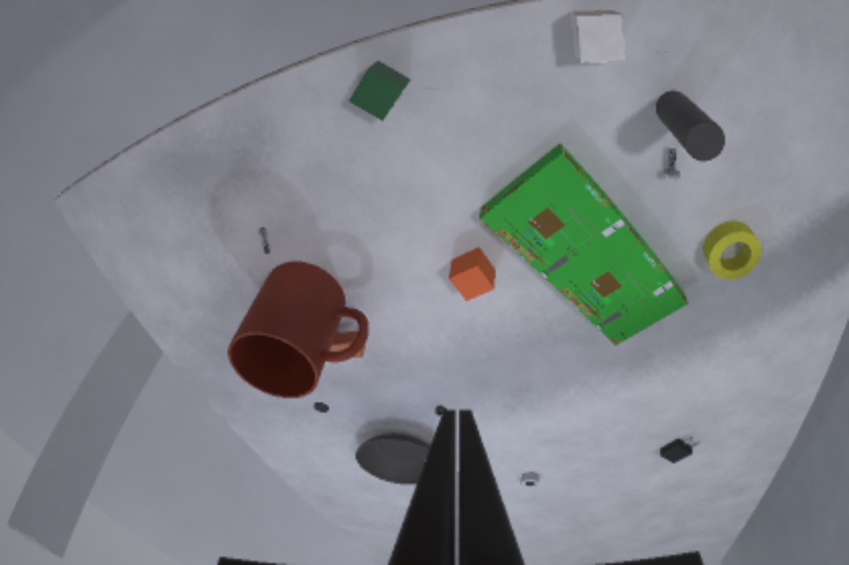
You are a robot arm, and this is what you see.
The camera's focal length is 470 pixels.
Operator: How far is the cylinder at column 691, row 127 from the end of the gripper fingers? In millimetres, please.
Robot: 231
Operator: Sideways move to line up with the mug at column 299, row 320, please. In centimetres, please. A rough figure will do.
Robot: left by 14
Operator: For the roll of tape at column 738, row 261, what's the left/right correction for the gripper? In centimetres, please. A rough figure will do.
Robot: right by 26
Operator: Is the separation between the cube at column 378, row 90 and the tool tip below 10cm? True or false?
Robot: False.
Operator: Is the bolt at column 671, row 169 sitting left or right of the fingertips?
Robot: right
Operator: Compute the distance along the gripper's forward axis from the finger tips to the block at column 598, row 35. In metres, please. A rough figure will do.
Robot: 0.20
